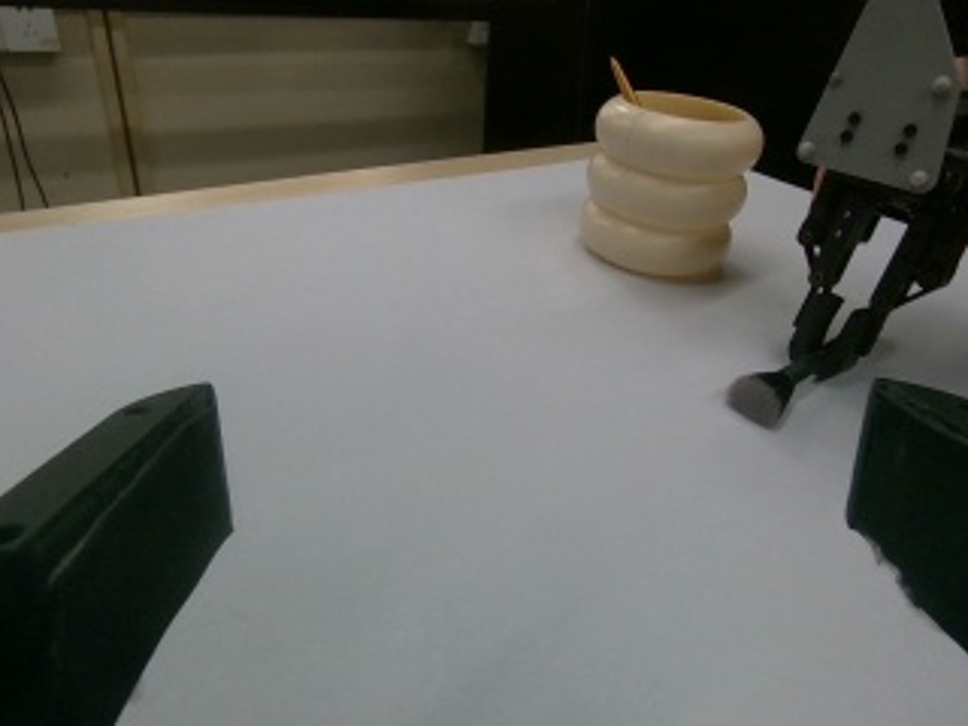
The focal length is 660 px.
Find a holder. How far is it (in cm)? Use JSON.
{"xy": [670, 186], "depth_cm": 38.9}
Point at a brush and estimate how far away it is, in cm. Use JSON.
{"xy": [763, 397], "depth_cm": 29.4}
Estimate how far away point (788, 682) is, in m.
0.19
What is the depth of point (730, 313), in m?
0.39
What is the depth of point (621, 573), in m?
0.22
